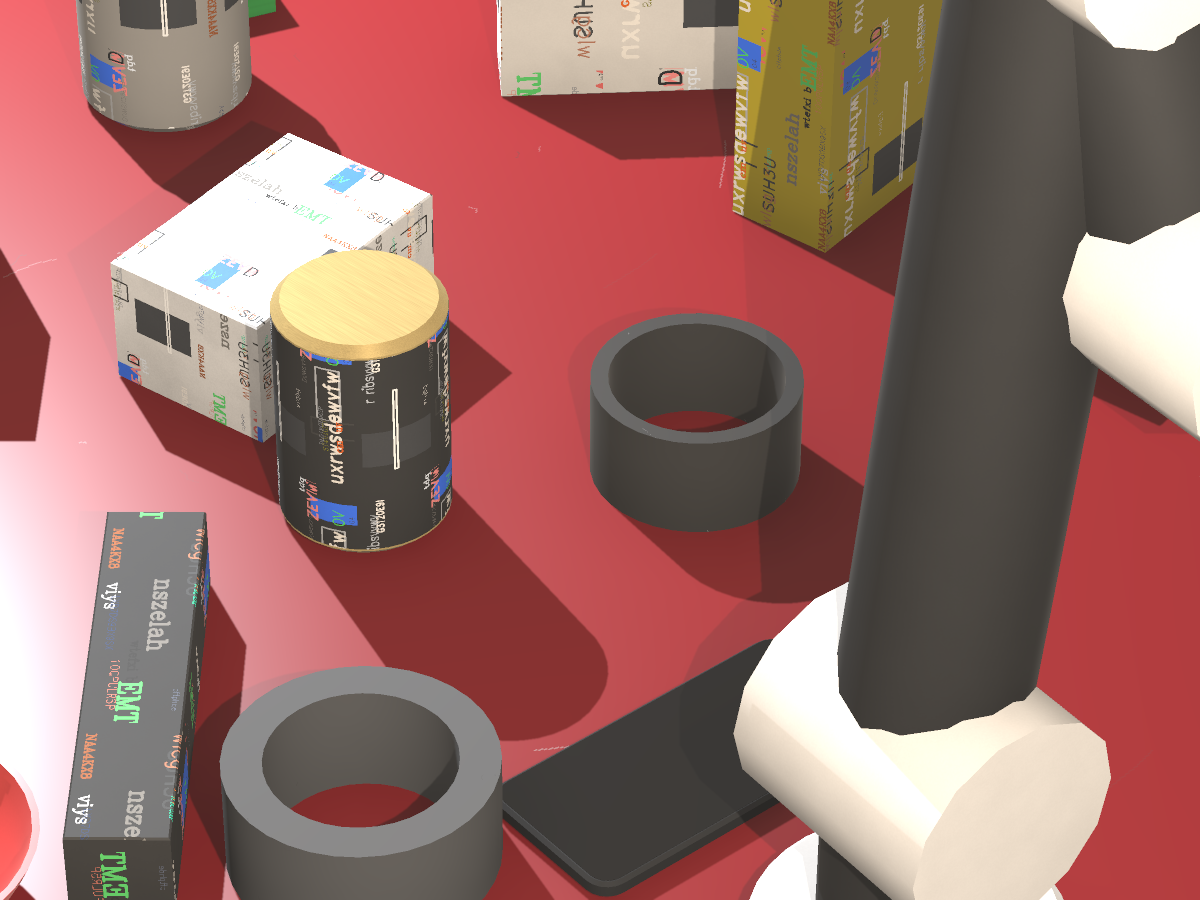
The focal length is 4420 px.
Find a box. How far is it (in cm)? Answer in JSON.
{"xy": [138, 709], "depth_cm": 173.0}
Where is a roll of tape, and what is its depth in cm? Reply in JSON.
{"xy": [696, 462], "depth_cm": 185.6}
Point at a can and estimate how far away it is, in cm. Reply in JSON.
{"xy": [362, 400], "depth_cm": 181.2}
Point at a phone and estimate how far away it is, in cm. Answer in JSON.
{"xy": [644, 784], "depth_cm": 174.5}
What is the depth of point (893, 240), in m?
2.045
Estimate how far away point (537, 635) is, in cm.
182.7
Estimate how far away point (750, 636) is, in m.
1.827
